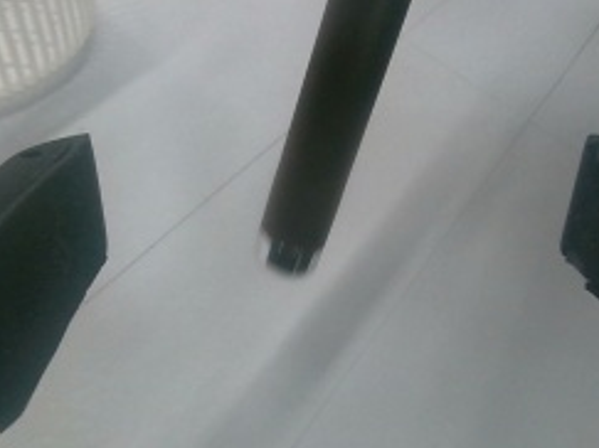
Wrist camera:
From this vantage point, how far off is the point at (104, 308)? Roughly is fine. Reply in plain English.
=> Approximately 202 millimeters.
How far from the camera would you say the point at (459, 119) is? Roughly is fine. Reply in plain English.
=> It's 298 millimeters away.
Compared to the point at (131, 247), how much farther from the lens is the point at (427, 55)? Roughly is fine. Reply in plain English.
=> By about 105 millimeters.
How far is the point at (117, 3) away from the point at (131, 247)? Roughly is fine. Reply in plain English.
=> I get 155 millimeters.
What's the camera's distance to the point at (6, 107)? Roughly is fine. Reply in plain English.
=> I'd say 241 millimeters.
How much distance lies between the point at (252, 3) and the point at (459, 119), point to point? Roughly is fine. Reply in plain English.
=> Approximately 140 millimeters.
From the camera, how far is the point at (252, 3)? Roughly is fine. Reply in plain English.
=> Its depth is about 317 millimeters.
